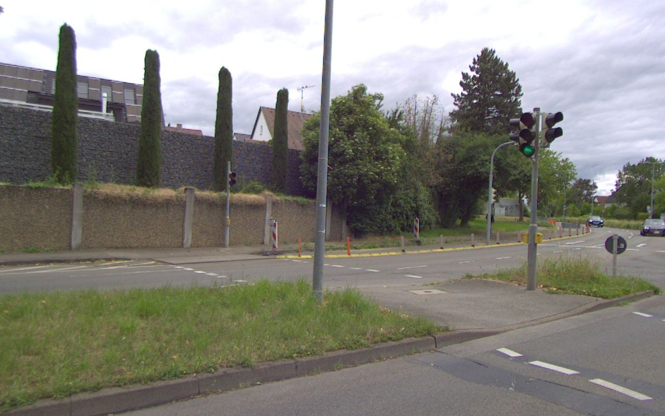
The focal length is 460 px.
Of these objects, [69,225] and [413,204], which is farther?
[413,204]

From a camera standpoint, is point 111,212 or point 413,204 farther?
point 413,204

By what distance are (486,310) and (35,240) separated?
14412mm

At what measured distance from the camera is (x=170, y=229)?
17.8 meters

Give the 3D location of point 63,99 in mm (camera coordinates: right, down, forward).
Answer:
(-9992, -3871, 16643)

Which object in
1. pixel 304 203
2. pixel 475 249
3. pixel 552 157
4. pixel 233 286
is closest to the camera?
pixel 233 286

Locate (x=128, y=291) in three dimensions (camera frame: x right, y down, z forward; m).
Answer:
(-3.10, 1.22, 6.83)

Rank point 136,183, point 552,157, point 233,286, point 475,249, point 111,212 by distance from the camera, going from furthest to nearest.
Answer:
1. point 552,157
2. point 475,249
3. point 136,183
4. point 111,212
5. point 233,286

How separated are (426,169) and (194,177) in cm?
1829

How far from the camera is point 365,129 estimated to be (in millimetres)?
23914

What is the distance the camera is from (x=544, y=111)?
9383 millimetres

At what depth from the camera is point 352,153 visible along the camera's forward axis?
2339cm

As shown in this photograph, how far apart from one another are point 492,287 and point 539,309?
167cm

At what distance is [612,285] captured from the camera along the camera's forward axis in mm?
9578

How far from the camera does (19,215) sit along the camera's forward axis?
14556mm

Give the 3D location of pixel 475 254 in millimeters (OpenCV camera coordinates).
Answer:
(5478, 1712, 18239)

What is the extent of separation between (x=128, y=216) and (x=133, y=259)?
10.2 ft

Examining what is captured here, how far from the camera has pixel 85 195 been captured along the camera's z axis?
15723 millimetres

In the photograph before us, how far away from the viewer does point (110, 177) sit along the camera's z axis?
56.3 ft

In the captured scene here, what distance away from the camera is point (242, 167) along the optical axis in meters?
23.8

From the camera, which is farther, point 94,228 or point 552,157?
point 552,157

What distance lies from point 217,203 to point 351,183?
745 cm

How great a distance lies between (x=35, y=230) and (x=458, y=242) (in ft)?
66.9
